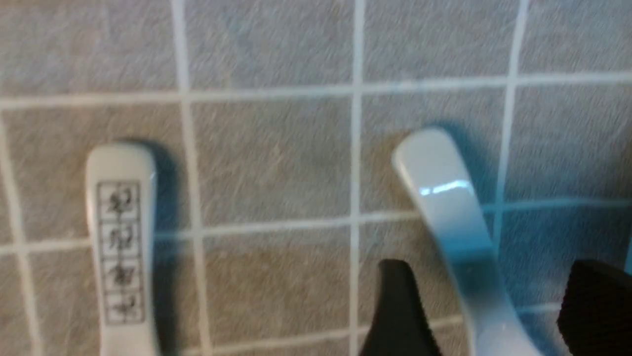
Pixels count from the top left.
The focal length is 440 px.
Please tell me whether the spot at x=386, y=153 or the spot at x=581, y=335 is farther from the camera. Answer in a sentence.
The spot at x=386, y=153 is the farther one.
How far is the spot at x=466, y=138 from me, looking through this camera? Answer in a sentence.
The camera is 134 mm from the spot at x=466, y=138.
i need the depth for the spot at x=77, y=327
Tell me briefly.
Estimated at 133 mm.
